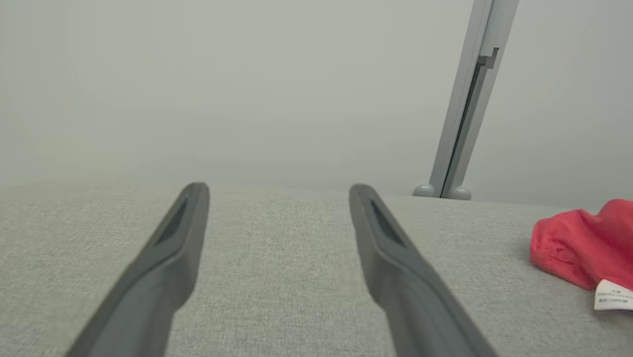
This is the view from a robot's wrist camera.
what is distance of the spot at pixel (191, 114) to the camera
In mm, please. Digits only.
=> 659
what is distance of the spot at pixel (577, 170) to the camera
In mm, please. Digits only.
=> 720
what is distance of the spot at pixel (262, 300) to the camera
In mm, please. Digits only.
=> 259
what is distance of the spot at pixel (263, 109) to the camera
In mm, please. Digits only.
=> 657
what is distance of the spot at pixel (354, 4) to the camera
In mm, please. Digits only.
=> 583
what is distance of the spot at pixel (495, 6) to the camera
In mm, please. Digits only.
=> 595
